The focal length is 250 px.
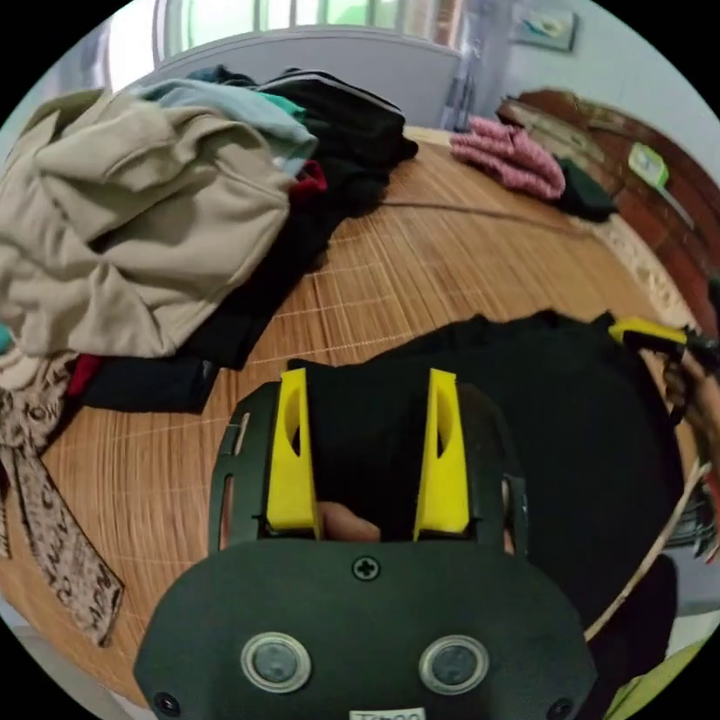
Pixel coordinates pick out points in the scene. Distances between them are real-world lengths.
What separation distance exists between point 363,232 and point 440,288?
16.0 cm

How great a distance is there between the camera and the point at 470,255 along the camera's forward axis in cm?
37.6

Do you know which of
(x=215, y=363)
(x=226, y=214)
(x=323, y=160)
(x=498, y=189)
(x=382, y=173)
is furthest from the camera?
(x=498, y=189)

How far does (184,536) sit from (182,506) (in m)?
0.030

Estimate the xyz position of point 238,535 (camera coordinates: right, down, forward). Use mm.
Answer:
(-35, 49, 54)

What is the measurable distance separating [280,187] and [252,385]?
20.2 centimetres

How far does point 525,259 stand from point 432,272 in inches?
9.26

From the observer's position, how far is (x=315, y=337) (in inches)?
10.81

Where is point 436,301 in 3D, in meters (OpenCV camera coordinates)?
(0.102, -0.080, 0.316)

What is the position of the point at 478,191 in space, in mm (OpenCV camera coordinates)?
(312, -456, 530)

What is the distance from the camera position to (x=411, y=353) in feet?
0.848

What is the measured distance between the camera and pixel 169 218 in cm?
17.0

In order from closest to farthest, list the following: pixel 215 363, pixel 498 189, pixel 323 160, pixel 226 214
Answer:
pixel 226 214, pixel 215 363, pixel 323 160, pixel 498 189

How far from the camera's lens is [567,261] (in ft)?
1.421

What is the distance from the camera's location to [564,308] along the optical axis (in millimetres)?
346

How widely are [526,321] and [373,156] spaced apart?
0.429 metres

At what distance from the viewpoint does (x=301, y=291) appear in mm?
307

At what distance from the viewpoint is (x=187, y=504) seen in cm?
17.2

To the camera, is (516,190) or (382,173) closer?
(382,173)

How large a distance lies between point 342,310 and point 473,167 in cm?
82.9

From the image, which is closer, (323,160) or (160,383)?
(160,383)

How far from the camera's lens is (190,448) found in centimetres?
20.0
